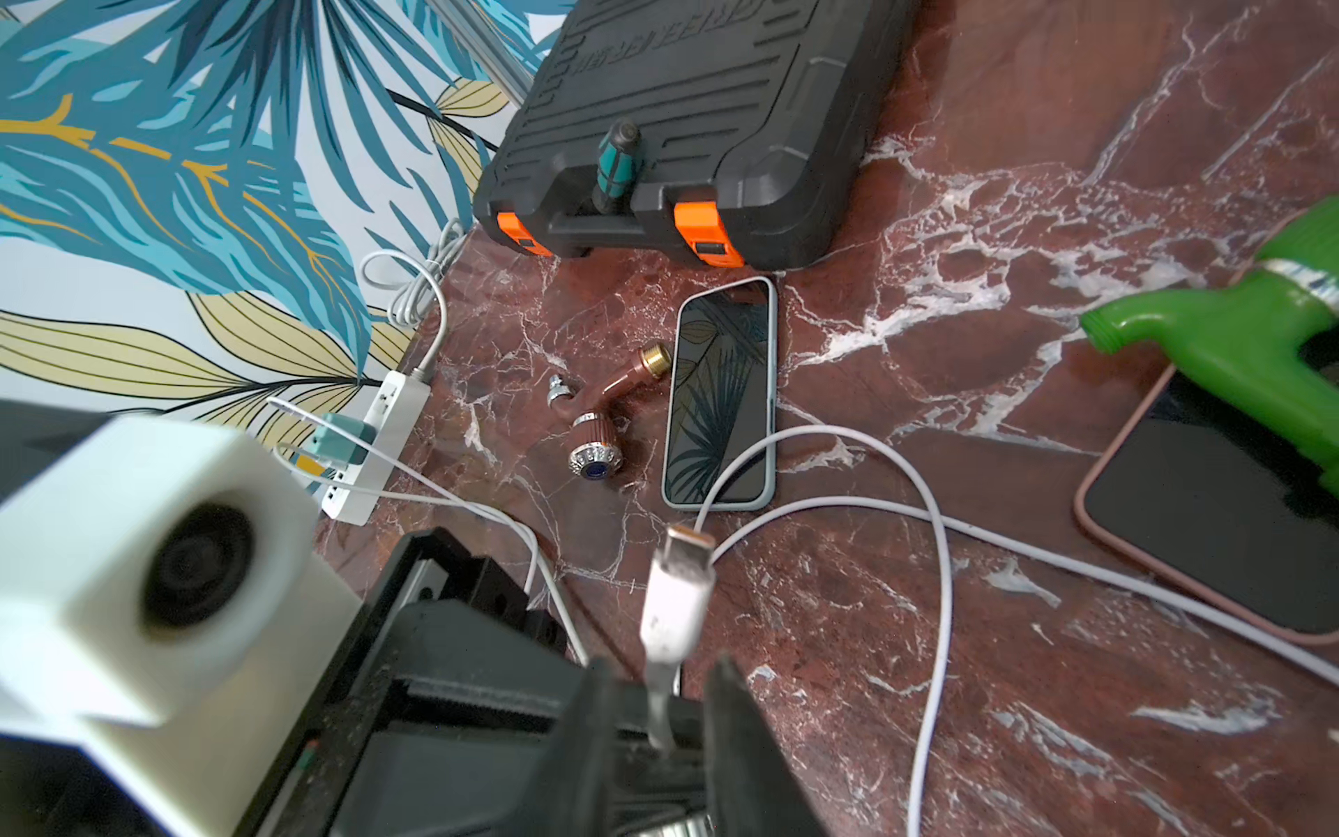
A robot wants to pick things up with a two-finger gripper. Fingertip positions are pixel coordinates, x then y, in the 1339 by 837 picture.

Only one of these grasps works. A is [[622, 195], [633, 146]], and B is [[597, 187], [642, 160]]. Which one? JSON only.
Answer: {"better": "A", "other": "finger_hits_object"}

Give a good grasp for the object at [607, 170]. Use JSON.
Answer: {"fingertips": [[579, 189], [681, 147]]}

